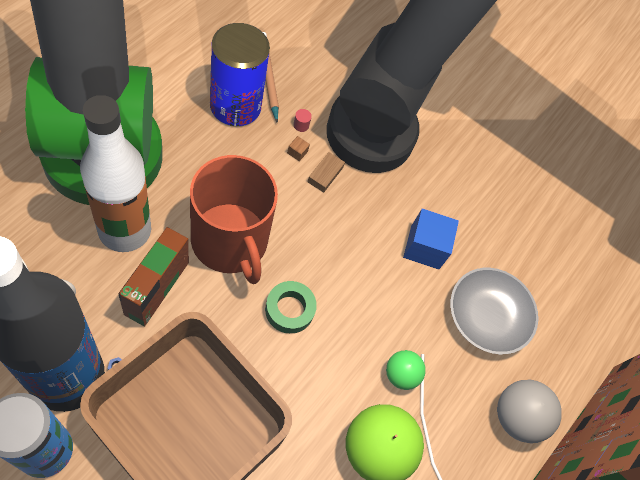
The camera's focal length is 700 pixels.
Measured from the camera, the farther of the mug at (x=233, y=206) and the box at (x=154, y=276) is the mug.
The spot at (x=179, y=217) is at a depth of 83 centimeters.
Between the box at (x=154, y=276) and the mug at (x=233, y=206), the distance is 16 centimeters.
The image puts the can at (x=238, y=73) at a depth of 80 centimeters.
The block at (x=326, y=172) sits 87 centimeters from the camera.
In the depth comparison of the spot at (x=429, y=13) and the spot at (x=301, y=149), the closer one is the spot at (x=429, y=13).
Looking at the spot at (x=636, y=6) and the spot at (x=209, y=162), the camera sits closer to the spot at (x=209, y=162).
